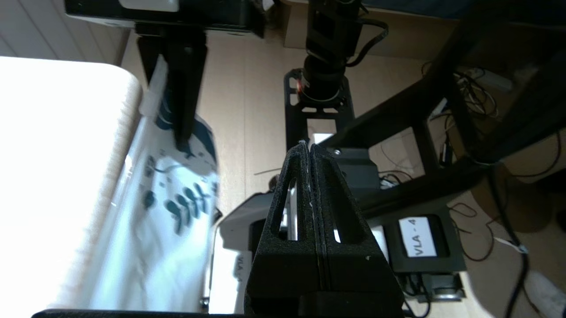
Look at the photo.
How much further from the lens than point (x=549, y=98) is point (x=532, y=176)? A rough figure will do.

approx. 933 mm

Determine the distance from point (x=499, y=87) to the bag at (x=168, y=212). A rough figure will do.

approx. 1795 mm

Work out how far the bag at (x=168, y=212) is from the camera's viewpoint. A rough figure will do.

approx. 195 mm

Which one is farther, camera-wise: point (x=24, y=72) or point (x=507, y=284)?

point (x=507, y=284)

